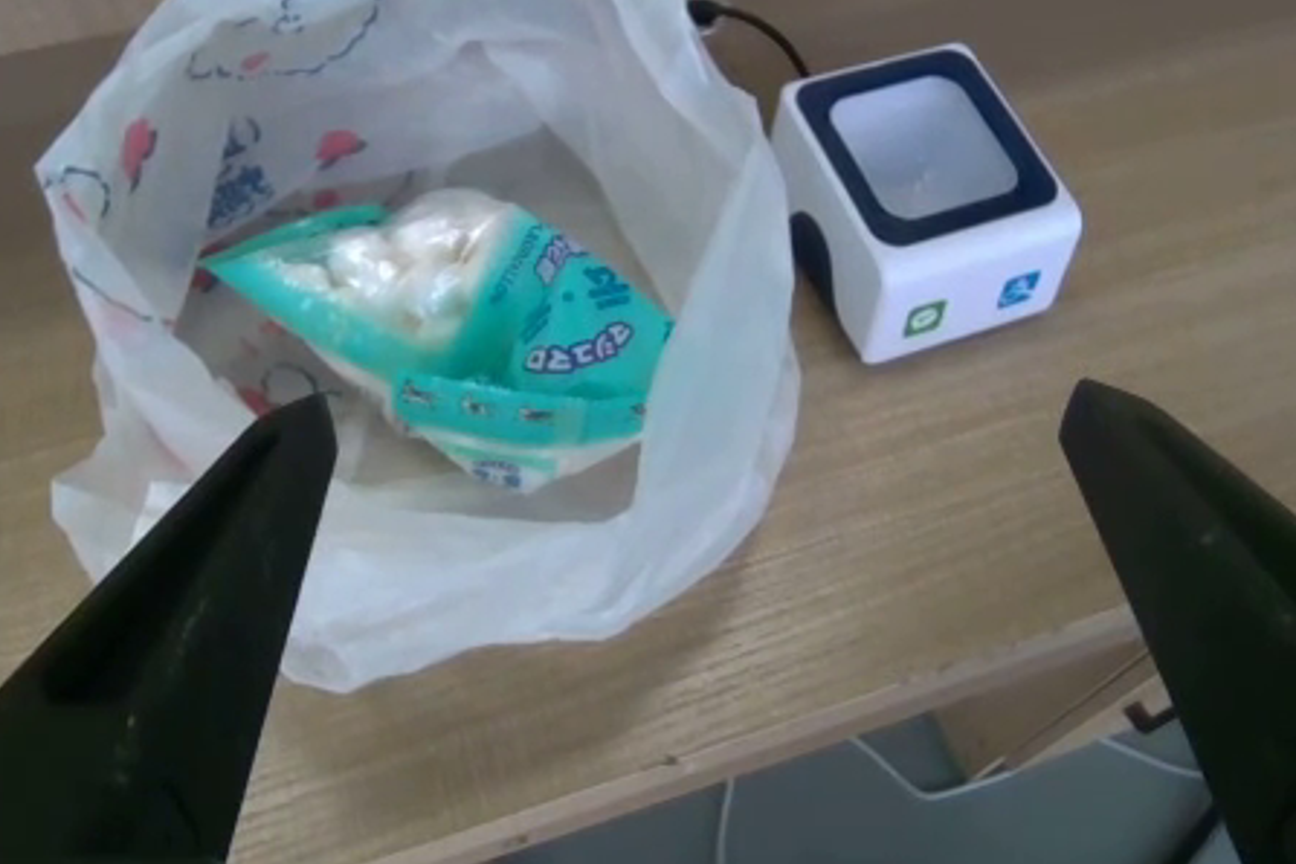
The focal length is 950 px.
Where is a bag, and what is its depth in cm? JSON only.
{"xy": [416, 56], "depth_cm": 42.5}
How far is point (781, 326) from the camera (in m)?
0.328
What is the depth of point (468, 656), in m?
0.331
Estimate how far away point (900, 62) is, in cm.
40.0
